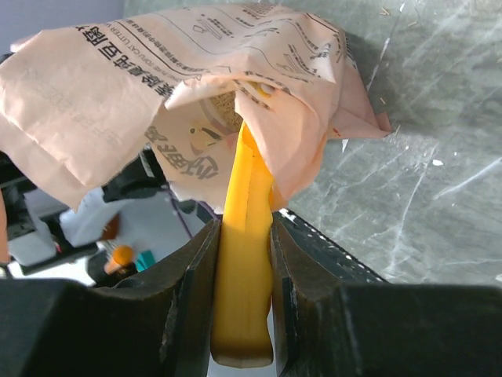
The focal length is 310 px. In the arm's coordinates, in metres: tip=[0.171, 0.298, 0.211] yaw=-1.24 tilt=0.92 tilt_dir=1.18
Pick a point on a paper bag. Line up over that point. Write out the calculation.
Paper bag: at (171, 80)
Spot straight below the gripper: (404, 159)
Error right in the picture ≈ -0.087 m
Error up in the picture ≈ 0.067 m
Picture right, in the arm's axes = (cos(yaw), sin(yaw)) = (cos(-1.24), sin(-1.24)) = (0.325, -0.946)
Picture up, in the arm's axes = (-sin(yaw), cos(yaw)) = (0.946, 0.325)
Move = error right × picture right + error up × picture up = -0.087 × (0.325, -0.946) + 0.067 × (0.946, 0.325) = (0.035, 0.104) m
Goal = tip + move = (0.171, 0.298) + (0.035, 0.104) = (0.206, 0.402) m
Length of the move = √(0.035² + 0.104²) = 0.110 m
Lined up before the move (within 0.02 m)? 0.110 ≥ 0.02, so no
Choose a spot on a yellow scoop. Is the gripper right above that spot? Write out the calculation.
Yellow scoop: at (241, 345)
Spot straight below the gripper: (404, 159)
Error right in the picture ≈ 0.041 m, after correcting for the viewing angle (in raw pixels, the point is left of the landing spot)
Error up in the picture ≈ -0.017 m
Picture right, in the arm's axes = (cos(yaw), sin(yaw)) = (cos(-1.24), sin(-1.24)) = (0.325, -0.946)
Picture up, in the arm's axes = (-sin(yaw), cos(yaw)) = (0.946, 0.325)
Move = error right × picture right + error up × picture up = 0.041 × (0.325, -0.946) + (-0.017) × (0.946, 0.325) = (-0.003, -0.044) m
Goal = tip + move = (0.171, 0.298) + (-0.003, -0.044) = (0.168, 0.254) m
Length of the move = √((-0.003)² + (-0.044)²) = 0.044 m
Lined up (within 0.02 m)? 0.044 ≥ 0.02, so no
